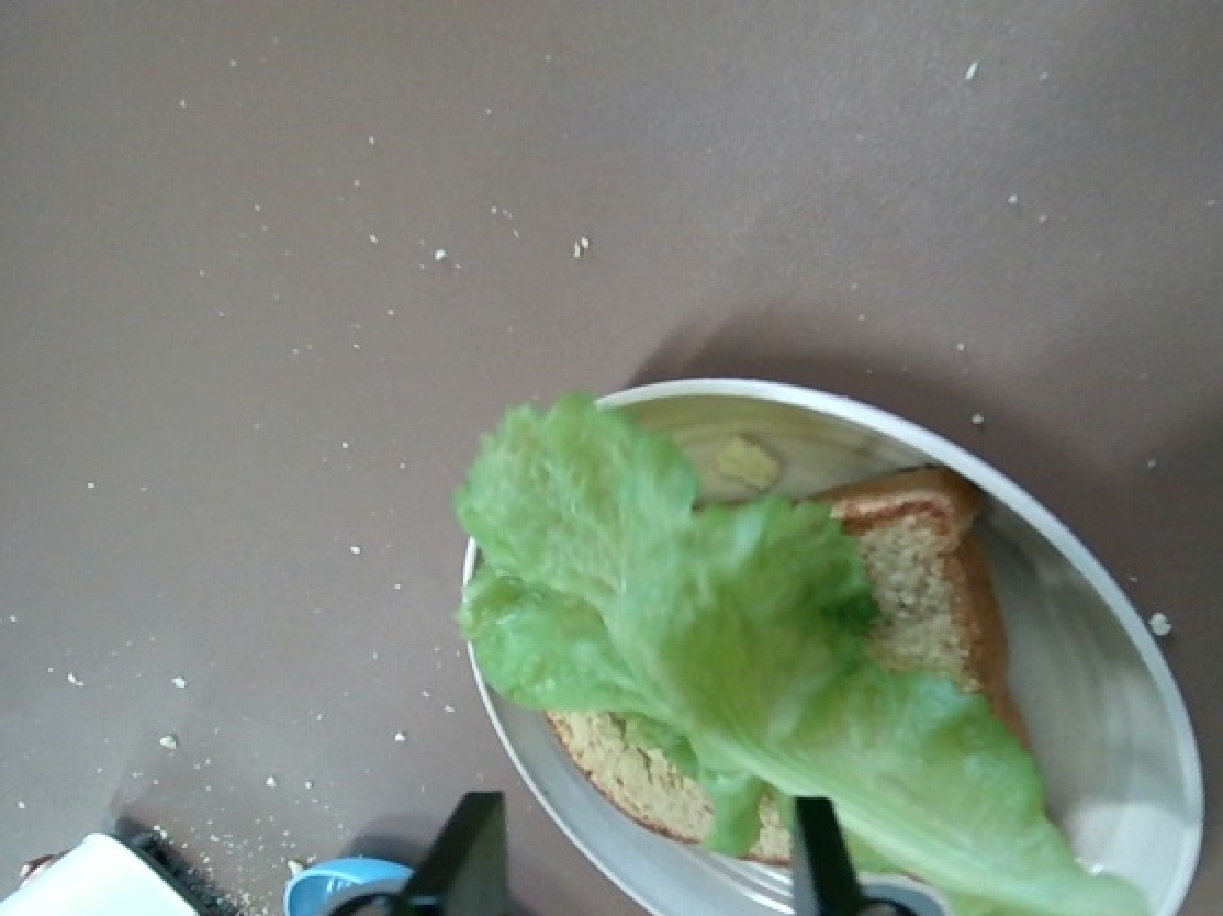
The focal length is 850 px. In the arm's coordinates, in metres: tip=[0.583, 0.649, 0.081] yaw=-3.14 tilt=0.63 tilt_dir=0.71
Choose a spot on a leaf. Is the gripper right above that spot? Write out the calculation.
Leaf: pixel (747, 638)
Going straight down, the gripper lands at: (704, 768)
Offset right in the image: about 0.008 m
Offset up in the image: about 0.034 m
Image right, in the arm's axes = (cos(yaw), sin(yaw)) = (cos(-3.14), sin(-3.14)) = (-1.000, -0.002)
Image up, in the arm's axes = (-sin(yaw), cos(yaw)) = (0.002, -1.000)
Move = offset right * image right + offset up * image up = 0.008 * (-1.000, -0.002) + 0.034 * (0.002, -1.000) = (-0.008, -0.034) m
New position = tip + move = (0.583, 0.649) + (-0.008, -0.034) = (0.575, 0.615) m
Distance to move = sqrt((-0.008)^2 + (-0.034)^2) = 0.035 m
Lined up (within 0.02 m)? 0.035 >= 0.02, so no
